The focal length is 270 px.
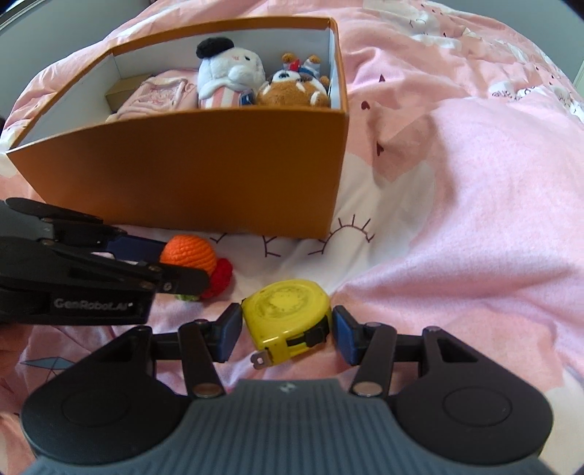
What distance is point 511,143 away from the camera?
0.12 m

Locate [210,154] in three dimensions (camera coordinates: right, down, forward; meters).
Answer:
(-0.044, -0.052, 0.144)

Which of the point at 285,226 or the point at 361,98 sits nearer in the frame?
the point at 285,226

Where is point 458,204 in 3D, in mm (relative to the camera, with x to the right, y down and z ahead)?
(98, -24, 133)

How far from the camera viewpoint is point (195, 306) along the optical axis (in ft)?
0.64

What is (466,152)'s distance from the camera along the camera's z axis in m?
0.14

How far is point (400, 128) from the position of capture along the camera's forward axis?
210 mm

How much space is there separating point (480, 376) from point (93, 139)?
21.9 centimetres

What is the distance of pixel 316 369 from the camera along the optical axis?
0.482 ft

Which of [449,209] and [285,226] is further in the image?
[285,226]

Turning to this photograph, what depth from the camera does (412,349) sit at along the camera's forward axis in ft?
0.27

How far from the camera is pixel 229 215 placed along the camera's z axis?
7.81 inches

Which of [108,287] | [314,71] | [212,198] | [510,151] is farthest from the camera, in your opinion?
[314,71]

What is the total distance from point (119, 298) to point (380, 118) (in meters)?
0.25

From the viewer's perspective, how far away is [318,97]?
215 mm

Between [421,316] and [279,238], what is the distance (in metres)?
0.13

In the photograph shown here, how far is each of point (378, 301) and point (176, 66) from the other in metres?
0.35

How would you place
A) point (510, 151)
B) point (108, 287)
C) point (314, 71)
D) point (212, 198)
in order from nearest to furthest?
point (108, 287), point (510, 151), point (212, 198), point (314, 71)

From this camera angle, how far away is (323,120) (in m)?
0.12

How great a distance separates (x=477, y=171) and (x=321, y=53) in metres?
0.23

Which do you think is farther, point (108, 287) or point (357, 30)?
point (357, 30)

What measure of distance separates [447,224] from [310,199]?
86 millimetres

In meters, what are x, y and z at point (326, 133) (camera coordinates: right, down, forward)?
(0.019, -0.055, 0.125)
